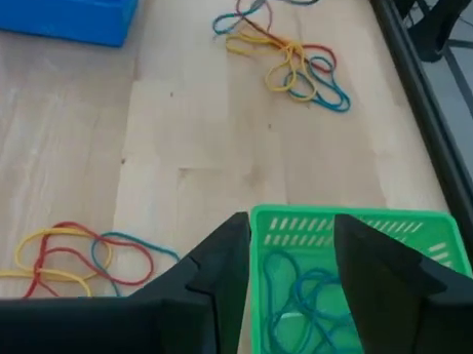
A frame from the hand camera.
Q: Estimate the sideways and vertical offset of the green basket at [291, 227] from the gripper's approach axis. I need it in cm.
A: right: 1.2 cm / down: 6.7 cm
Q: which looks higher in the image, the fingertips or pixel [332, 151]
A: pixel [332, 151]
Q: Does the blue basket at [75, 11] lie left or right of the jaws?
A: left
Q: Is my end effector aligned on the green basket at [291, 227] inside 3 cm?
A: no
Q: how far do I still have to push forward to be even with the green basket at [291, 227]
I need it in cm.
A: 11.5 cm
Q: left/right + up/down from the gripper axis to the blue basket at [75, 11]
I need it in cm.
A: left: 17.9 cm / up: 8.5 cm
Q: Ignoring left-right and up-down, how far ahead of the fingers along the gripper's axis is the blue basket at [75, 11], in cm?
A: 23.4 cm
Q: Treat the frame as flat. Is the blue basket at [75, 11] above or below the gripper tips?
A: above
